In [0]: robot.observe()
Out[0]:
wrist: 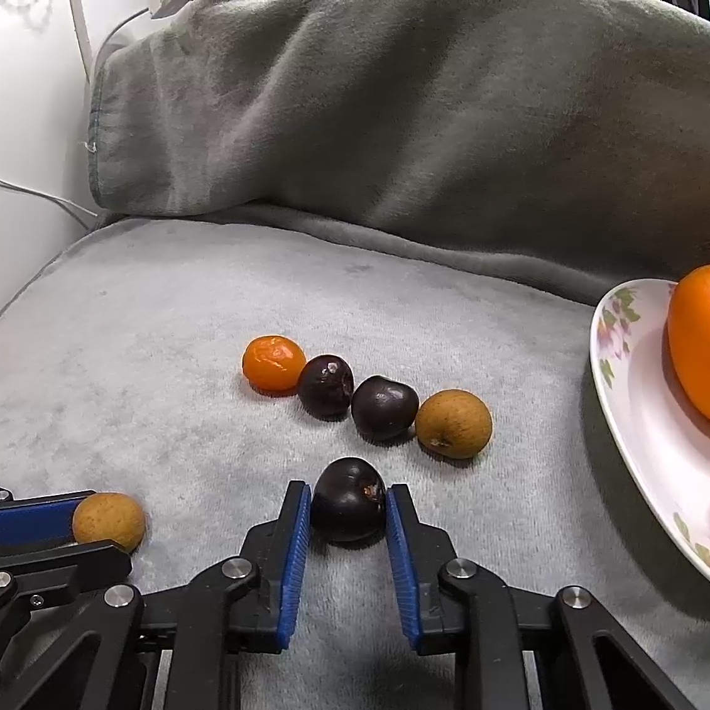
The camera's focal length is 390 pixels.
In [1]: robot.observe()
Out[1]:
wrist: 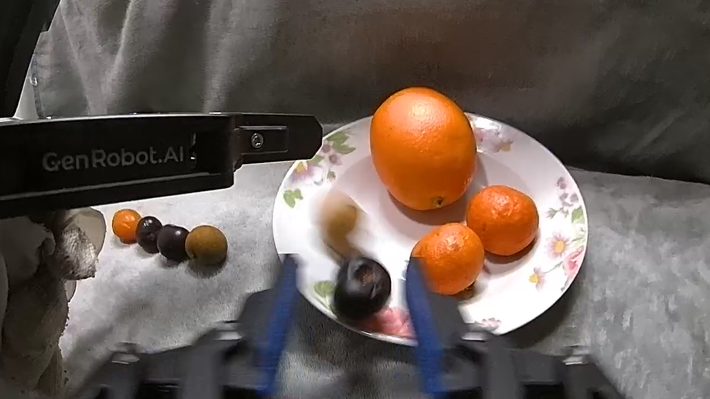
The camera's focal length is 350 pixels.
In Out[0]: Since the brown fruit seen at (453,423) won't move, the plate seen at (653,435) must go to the left in the image to meet it.
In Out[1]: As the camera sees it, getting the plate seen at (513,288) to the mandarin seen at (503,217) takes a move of 0.1 cm to the left, 3.4 cm up and 1.5 cm forward.
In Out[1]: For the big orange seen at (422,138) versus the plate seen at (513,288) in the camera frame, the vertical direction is up.
